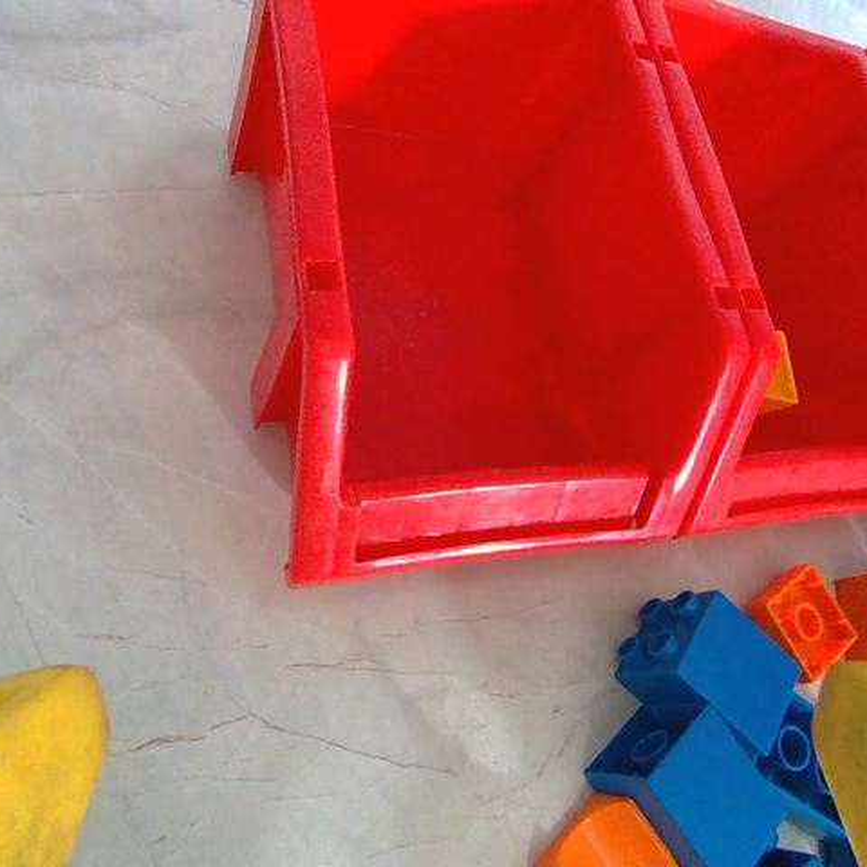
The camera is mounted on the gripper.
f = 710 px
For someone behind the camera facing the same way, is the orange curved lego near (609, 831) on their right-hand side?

yes

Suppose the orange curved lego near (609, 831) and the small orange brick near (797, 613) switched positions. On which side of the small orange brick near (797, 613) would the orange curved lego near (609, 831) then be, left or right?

right

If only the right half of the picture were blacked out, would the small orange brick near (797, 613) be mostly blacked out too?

yes

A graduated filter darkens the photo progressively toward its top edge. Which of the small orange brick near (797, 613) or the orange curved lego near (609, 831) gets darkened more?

the small orange brick

